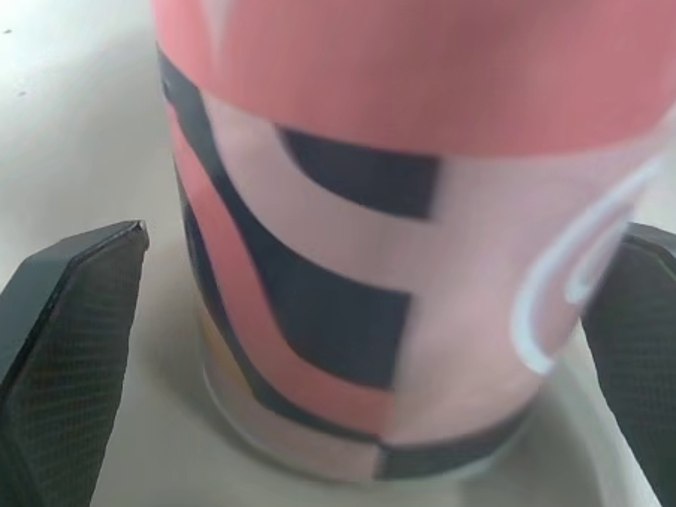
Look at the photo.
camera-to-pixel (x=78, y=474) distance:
7 cm.
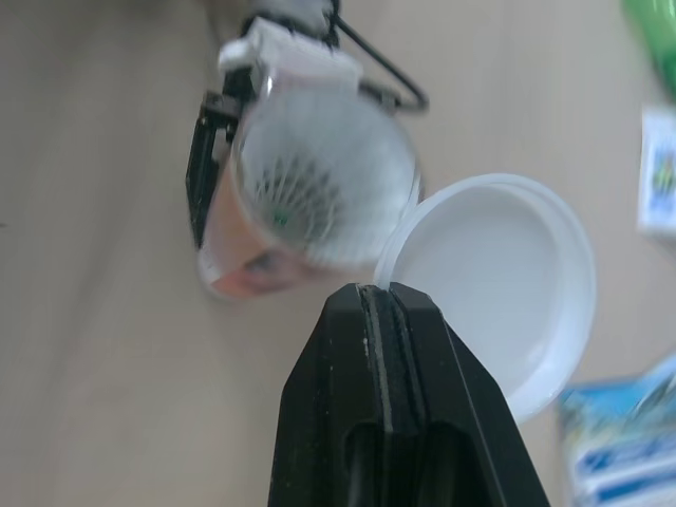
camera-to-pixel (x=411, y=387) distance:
6 cm.
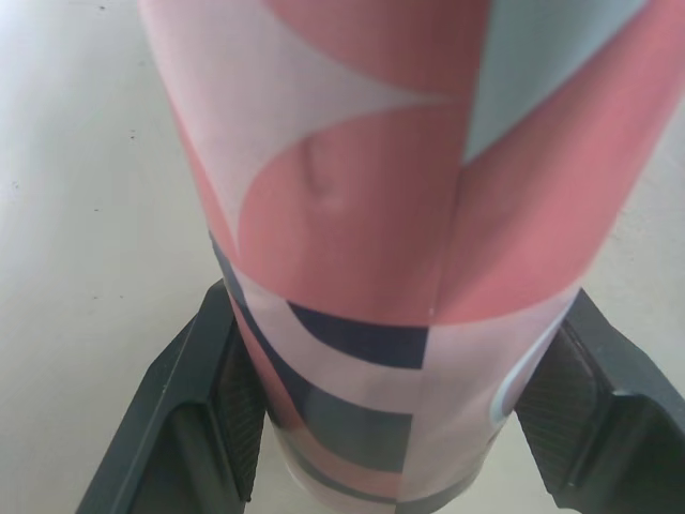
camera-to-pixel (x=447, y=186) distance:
5 cm.
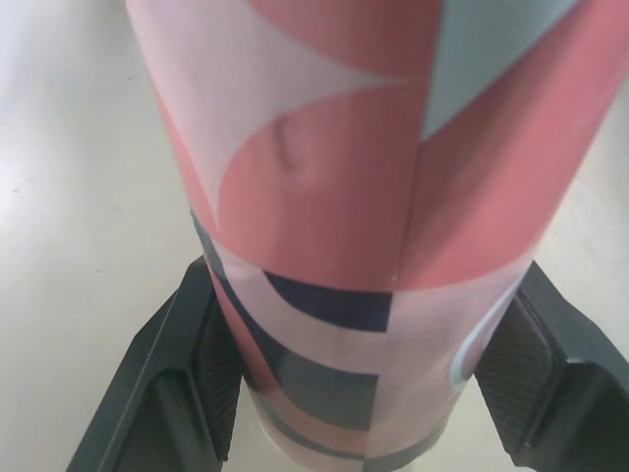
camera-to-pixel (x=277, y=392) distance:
7 cm.
